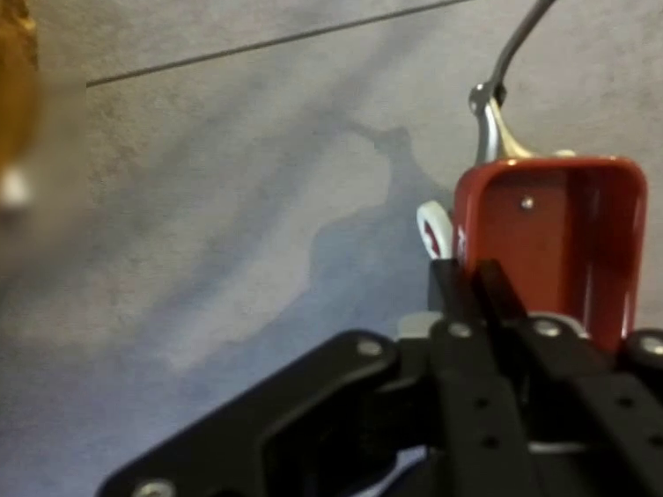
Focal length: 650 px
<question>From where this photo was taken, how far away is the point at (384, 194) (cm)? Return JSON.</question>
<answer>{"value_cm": 21.4}</answer>
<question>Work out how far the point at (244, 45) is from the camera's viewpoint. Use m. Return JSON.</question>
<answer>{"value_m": 0.194}</answer>
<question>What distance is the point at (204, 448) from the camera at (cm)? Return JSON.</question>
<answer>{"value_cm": 9.5}</answer>
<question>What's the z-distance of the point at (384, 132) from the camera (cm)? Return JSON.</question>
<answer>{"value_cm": 20.8}</answer>
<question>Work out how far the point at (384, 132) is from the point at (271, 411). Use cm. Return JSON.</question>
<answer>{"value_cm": 12.6}</answer>
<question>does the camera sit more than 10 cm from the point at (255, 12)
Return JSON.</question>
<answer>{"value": true}</answer>
